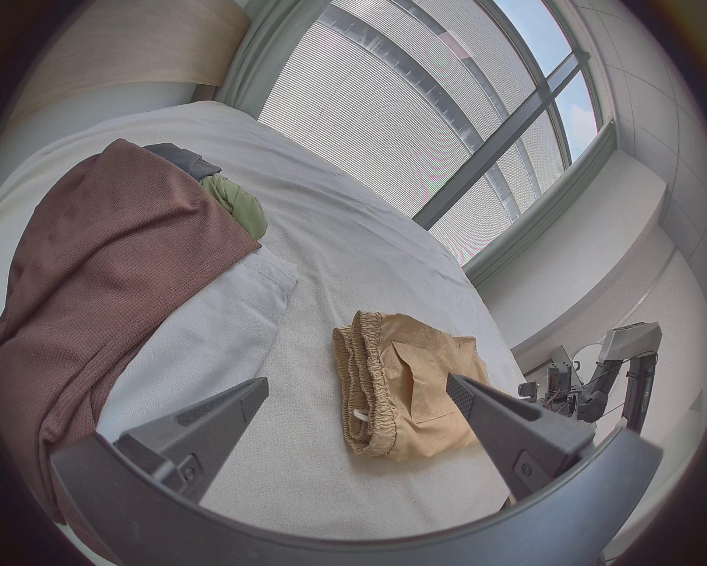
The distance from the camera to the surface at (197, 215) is 6.6 in.
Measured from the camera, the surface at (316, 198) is 18.8 in away.
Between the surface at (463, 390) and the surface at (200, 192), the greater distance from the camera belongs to the surface at (200, 192).
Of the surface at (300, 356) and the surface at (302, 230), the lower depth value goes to the surface at (300, 356).
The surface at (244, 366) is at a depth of 5.8 in.
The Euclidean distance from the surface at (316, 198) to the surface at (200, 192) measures 13.2 in.
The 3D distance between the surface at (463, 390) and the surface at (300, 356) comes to 6.8 in.
